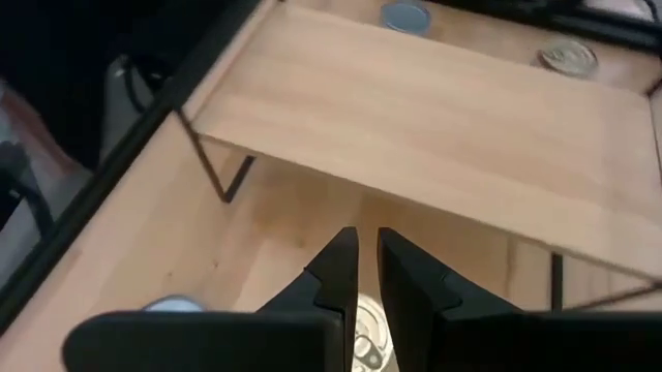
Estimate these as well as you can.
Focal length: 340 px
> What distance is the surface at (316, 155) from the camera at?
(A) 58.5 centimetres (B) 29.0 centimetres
(B) 29.0 centimetres
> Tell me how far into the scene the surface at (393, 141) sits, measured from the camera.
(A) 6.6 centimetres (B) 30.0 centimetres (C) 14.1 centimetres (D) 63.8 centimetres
(B) 30.0 centimetres
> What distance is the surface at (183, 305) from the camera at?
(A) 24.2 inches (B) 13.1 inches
(B) 13.1 inches
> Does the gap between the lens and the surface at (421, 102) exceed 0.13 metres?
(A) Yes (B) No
(A) Yes
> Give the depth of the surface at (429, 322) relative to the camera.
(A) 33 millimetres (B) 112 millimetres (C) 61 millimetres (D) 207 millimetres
(C) 61 millimetres
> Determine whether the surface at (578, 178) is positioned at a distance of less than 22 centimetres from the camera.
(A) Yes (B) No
(B) No
